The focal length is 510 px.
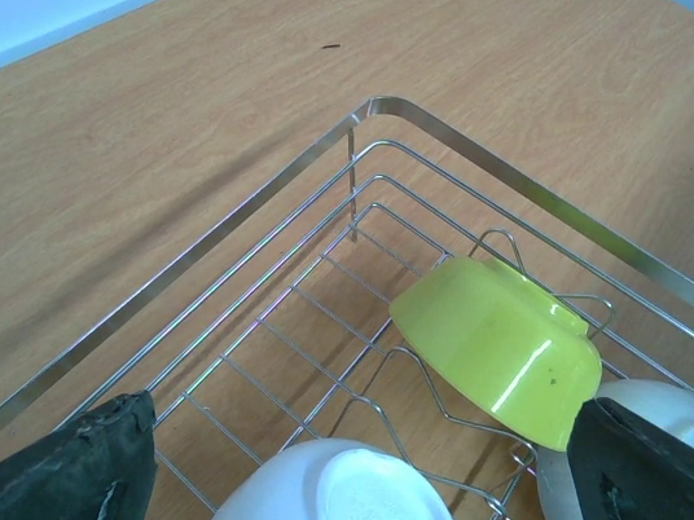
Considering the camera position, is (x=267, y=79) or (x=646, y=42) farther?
(x=646, y=42)

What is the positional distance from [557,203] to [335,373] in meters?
0.167

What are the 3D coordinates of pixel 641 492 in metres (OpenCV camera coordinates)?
(0.042, 0.033, 0.072)

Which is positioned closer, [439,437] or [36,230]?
[439,437]

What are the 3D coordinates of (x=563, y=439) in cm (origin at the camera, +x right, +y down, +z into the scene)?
(8.9, 7.3, 20.6)

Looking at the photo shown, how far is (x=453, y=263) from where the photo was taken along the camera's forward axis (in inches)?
9.67

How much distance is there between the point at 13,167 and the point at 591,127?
482 mm

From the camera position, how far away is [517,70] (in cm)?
48.5

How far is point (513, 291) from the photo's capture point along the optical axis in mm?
227

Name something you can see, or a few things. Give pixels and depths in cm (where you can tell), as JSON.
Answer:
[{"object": "silver wire dish rack", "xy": [377, 102]}, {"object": "white bowl", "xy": [338, 509], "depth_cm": 18.6}]

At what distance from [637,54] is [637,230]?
23.5 cm

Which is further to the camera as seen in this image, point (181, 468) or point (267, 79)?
point (267, 79)

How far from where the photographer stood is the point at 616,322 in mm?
361

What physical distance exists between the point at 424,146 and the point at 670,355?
0.794 ft

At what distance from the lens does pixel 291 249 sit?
331mm

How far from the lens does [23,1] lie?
0.439 m

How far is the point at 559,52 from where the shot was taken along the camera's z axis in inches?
19.93

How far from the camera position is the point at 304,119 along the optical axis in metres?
0.426
